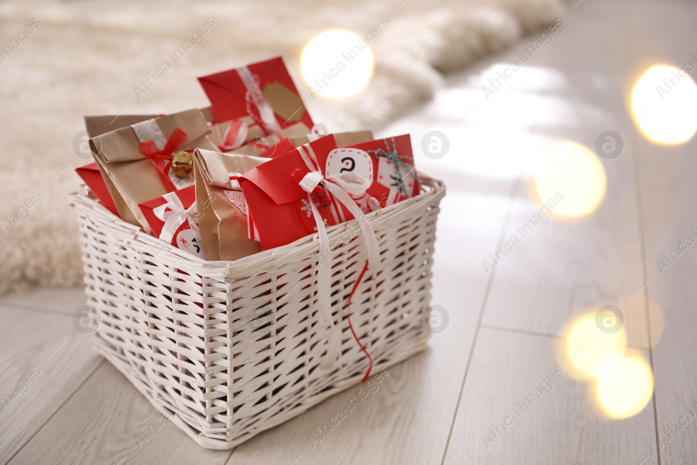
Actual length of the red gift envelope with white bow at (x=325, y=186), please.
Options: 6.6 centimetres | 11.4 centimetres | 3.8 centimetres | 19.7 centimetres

19.7 centimetres

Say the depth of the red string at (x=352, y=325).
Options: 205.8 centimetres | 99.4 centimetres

99.4 centimetres

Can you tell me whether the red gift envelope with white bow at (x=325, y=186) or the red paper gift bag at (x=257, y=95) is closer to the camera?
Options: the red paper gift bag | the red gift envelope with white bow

the red gift envelope with white bow

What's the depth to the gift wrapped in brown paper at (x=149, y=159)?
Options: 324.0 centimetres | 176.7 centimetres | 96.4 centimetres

96.4 centimetres

